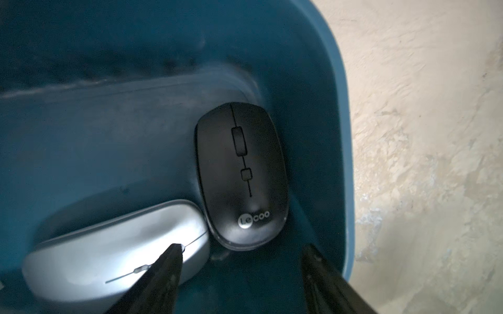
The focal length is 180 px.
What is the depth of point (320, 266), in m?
0.080
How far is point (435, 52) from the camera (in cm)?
15.3
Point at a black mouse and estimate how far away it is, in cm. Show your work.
Location: (243, 183)
Edges: (230, 102), (253, 248)
Apparent span = √((253 − 230)² + (248 − 102)²) = 148 px
Actual span ≈ 8.8 cm
Depth = focal length × actual span / apparent span = 180 × 8.8 / 148 = 10.7 cm
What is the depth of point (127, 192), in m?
0.112
